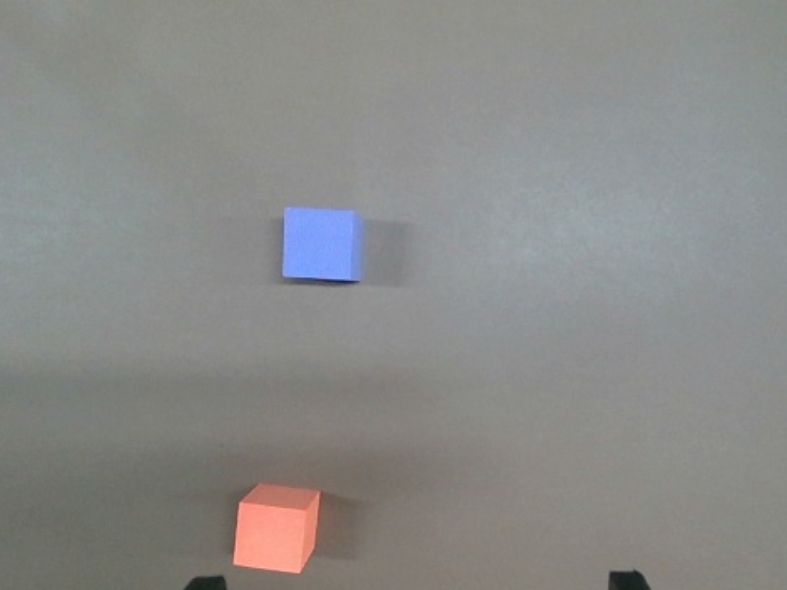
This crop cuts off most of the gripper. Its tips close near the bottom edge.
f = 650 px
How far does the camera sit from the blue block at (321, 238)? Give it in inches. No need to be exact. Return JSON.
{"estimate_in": 22}
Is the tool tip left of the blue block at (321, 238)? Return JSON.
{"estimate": false}
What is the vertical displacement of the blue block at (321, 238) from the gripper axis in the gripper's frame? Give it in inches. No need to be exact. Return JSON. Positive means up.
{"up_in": 4}
